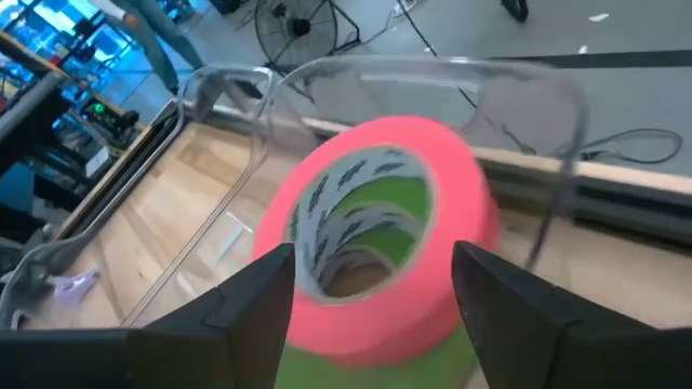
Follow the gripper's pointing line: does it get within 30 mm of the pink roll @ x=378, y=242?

No.

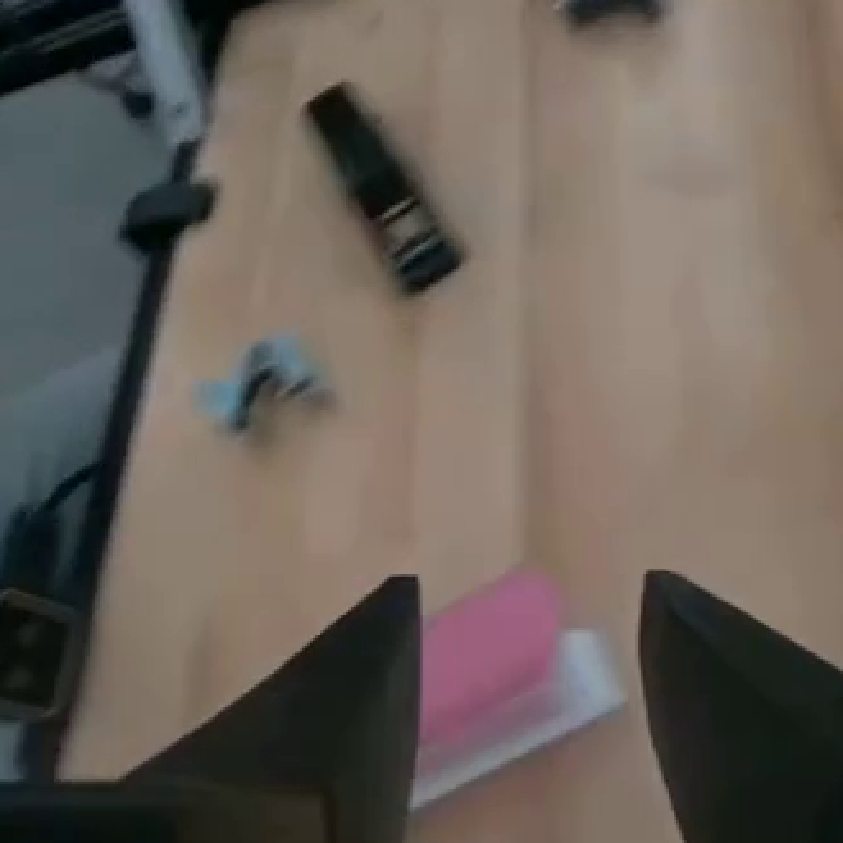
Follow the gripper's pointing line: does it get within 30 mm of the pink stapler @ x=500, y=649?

No.

